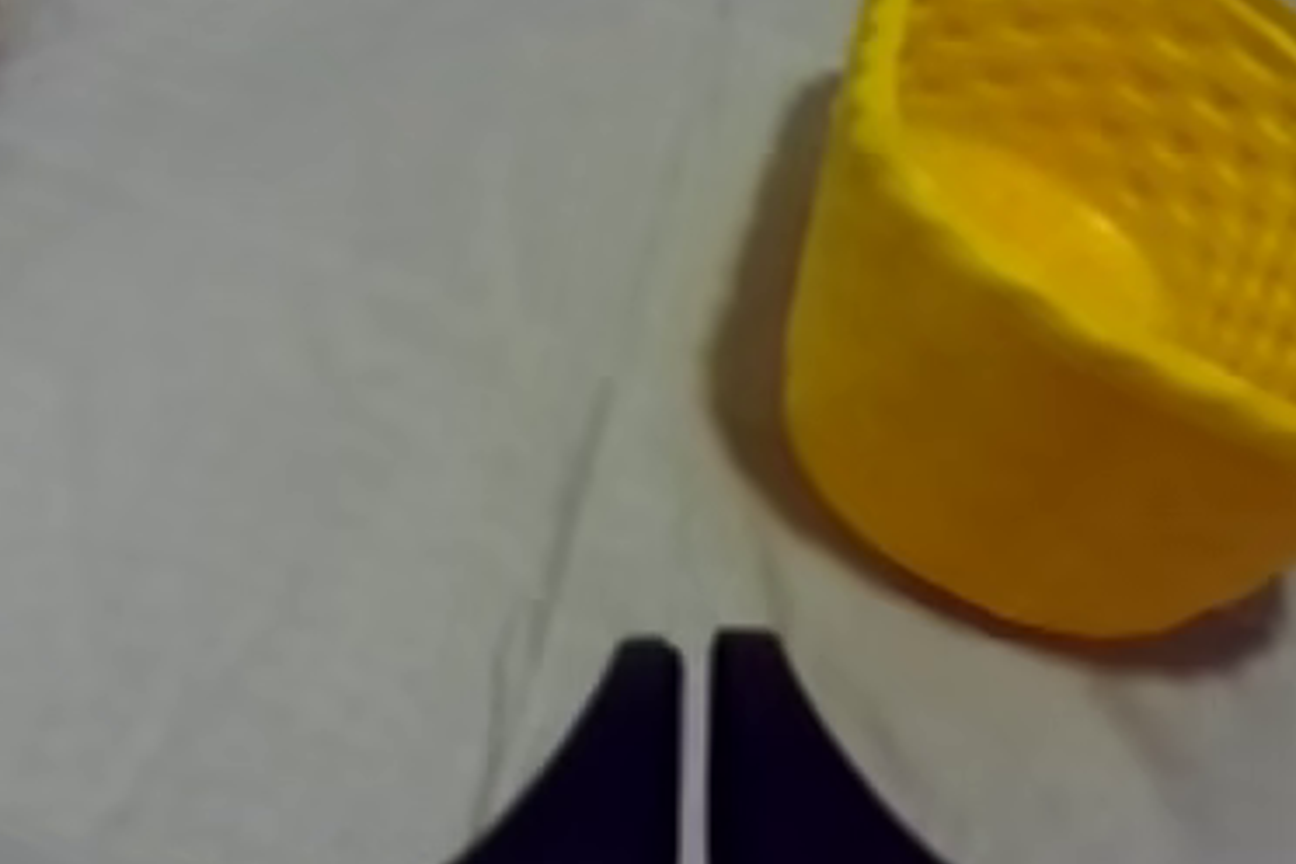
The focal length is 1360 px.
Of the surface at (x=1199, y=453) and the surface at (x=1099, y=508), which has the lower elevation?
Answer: The surface at (x=1099, y=508)
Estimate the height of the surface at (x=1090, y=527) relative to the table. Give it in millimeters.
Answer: Roughly 53 mm
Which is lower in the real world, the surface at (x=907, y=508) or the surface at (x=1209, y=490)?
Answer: The surface at (x=907, y=508)
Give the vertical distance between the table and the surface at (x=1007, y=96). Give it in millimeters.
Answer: Roughly 31 mm
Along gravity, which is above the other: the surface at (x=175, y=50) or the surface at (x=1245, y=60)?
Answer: The surface at (x=1245, y=60)
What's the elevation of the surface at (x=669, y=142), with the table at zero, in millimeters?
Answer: Roughly 0 mm
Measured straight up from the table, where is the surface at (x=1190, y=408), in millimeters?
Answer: Roughly 100 mm
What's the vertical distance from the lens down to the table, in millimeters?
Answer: Roughly 252 mm
